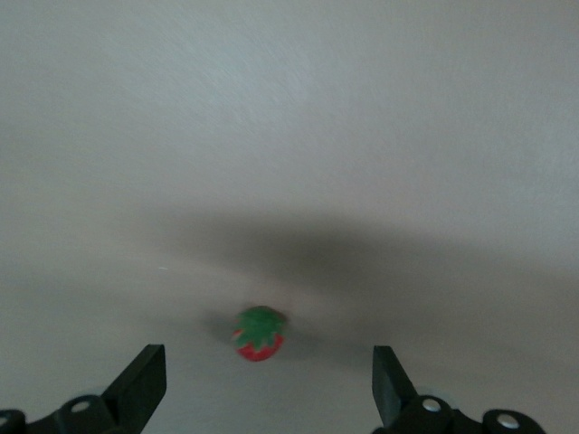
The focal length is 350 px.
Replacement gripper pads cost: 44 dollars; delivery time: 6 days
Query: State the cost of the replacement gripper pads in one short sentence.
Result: The replacement gripper pads cost 44 dollars.
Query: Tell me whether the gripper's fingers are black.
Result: Yes, the gripper's fingers are black.
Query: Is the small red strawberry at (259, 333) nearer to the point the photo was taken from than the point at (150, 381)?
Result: no
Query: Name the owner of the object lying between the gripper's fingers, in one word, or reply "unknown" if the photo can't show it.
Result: Unknown
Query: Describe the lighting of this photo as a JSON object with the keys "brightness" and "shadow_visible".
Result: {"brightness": "dim", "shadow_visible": true}
